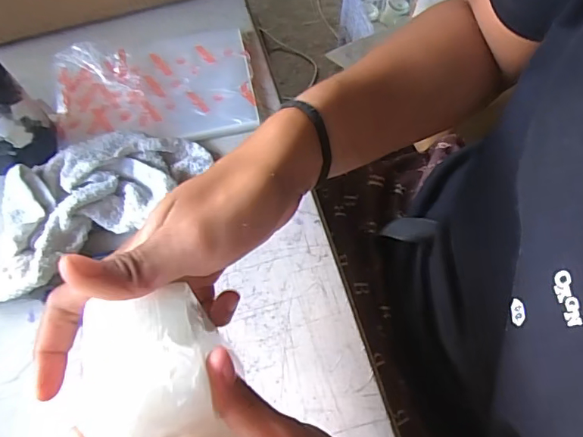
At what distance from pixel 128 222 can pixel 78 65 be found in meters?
0.18

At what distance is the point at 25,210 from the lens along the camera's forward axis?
41.1 cm

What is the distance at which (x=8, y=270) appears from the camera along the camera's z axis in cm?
37.8

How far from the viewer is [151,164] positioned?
0.42 m

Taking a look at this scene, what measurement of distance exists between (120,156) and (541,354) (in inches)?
13.66

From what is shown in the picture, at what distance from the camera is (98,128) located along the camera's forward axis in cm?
44.2

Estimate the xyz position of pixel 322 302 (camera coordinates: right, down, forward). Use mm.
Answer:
(25, 65, 376)

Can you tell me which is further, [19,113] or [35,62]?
[35,62]

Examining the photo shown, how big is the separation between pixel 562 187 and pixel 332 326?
0.20 meters

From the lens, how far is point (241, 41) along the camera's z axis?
480 millimetres

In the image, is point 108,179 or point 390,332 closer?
point 108,179

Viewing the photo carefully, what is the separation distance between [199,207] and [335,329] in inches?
7.51

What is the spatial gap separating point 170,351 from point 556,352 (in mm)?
189

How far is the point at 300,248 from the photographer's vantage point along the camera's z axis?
0.40 meters

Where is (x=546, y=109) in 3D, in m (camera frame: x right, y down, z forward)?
(0.144, -0.062, 0.269)

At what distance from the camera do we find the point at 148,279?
21.0 cm

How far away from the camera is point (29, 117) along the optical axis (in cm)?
40.3

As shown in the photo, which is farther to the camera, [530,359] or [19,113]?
[19,113]

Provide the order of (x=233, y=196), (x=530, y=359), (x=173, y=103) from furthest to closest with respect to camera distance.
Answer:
1. (x=173, y=103)
2. (x=530, y=359)
3. (x=233, y=196)

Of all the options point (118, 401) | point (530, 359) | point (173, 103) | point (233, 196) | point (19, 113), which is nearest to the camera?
point (118, 401)

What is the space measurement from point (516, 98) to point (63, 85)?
38.9cm

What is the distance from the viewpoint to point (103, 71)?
46.2 centimetres

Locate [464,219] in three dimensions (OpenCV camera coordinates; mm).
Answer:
(135, 1, 372)
